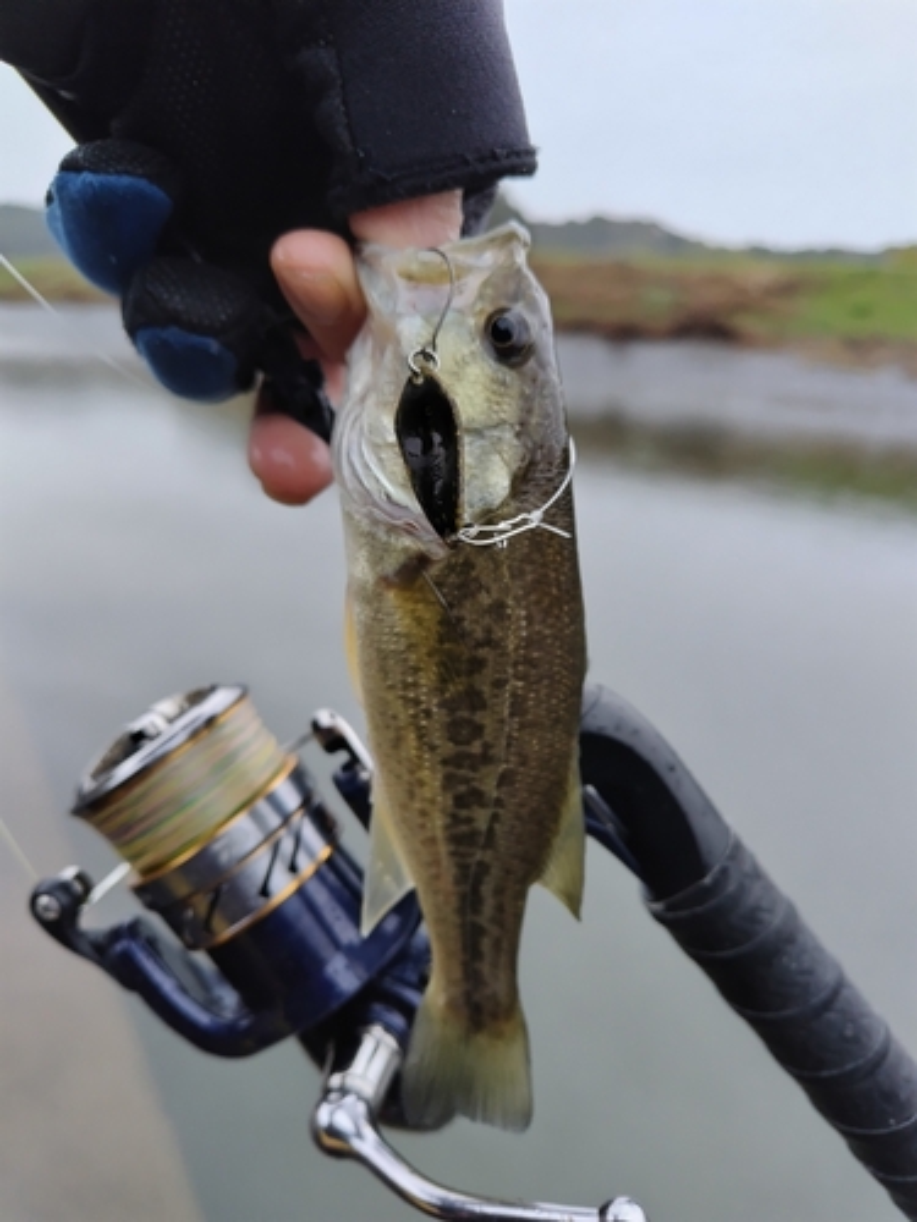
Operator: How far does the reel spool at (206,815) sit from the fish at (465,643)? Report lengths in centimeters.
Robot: Best guess: 7 centimeters.
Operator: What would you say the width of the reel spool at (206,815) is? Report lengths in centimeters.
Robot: It's about 4 centimeters across.
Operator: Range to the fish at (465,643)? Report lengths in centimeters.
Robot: Close to 25 centimeters.
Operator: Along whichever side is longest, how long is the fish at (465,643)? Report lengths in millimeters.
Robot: Around 182 millimeters, longest side.
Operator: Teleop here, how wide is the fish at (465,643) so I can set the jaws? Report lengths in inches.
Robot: My estimate is 2 inches.
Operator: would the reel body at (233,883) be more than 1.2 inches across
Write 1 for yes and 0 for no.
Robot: 1
